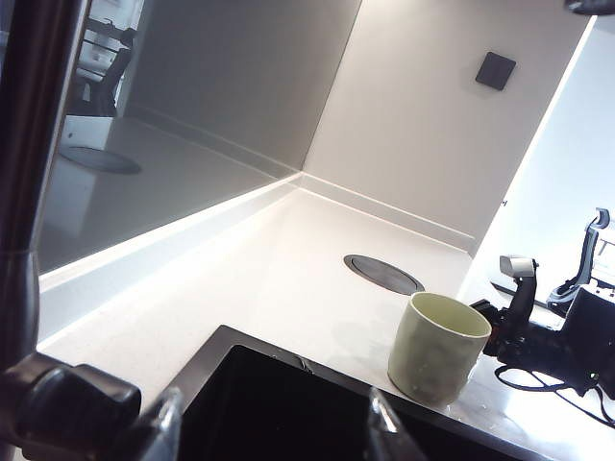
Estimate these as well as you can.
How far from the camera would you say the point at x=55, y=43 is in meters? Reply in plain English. 0.168 m.
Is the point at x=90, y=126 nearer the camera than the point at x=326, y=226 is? yes
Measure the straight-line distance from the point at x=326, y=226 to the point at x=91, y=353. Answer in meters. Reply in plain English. Just about 0.729 m.
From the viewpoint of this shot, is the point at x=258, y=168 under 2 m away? yes
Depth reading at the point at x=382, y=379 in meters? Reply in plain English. Its depth is about 0.483 m.
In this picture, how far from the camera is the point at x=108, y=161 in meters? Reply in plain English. That's 0.396 m.
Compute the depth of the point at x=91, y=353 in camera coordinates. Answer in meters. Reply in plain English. It's roughly 0.366 m from the lens.
